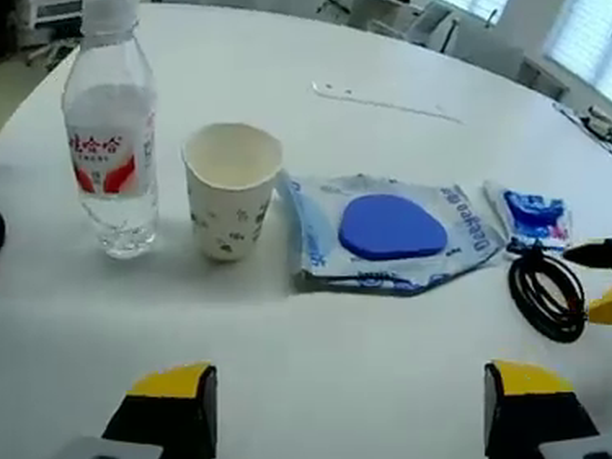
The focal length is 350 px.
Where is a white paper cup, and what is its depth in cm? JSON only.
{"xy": [234, 162], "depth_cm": 21.2}
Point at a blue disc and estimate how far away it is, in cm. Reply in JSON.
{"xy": [385, 227], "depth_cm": 30.2}
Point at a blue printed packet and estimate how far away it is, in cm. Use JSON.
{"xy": [325, 265], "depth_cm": 25.1}
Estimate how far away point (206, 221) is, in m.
0.20
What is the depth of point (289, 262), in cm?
25.8
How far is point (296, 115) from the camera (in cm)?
43.3
